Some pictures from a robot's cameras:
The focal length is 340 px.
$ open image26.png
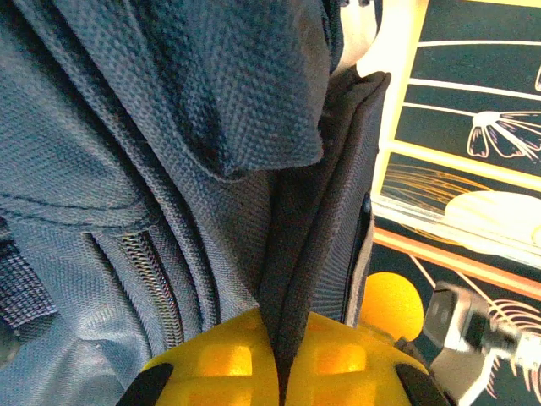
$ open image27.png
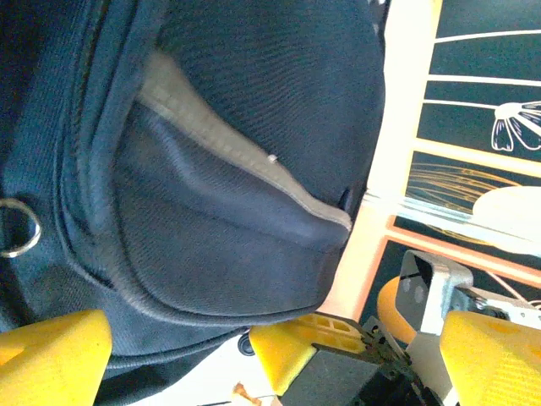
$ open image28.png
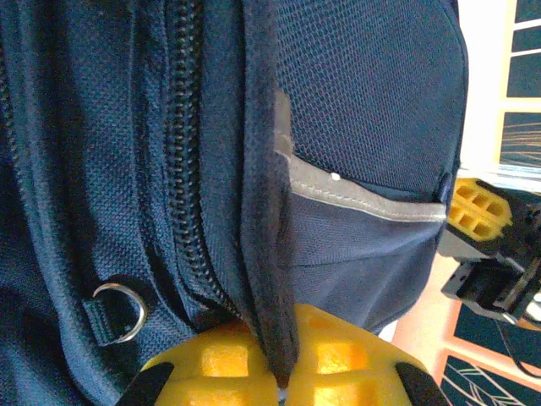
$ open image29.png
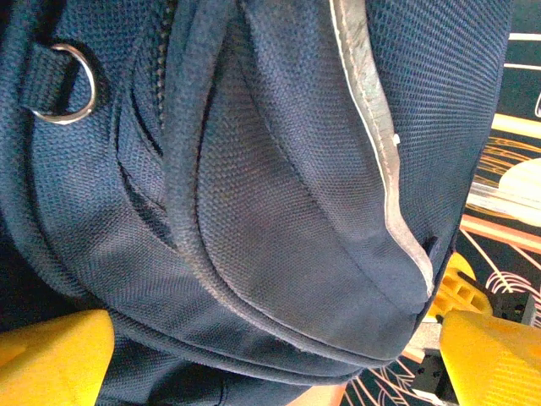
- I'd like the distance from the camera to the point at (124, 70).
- 6.9cm
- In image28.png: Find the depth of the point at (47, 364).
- 9.4cm
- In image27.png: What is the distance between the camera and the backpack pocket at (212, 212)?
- 12.5cm
